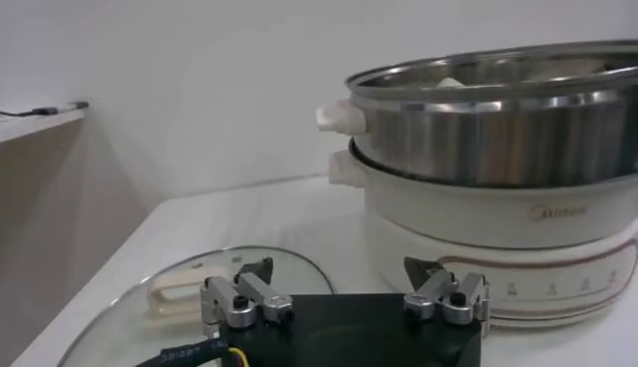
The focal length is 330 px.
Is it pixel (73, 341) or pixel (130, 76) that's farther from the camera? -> pixel (130, 76)
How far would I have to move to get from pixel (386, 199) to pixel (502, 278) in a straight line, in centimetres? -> 11.7
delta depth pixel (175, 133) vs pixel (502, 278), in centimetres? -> 37.6
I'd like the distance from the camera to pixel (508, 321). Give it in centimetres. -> 28.1
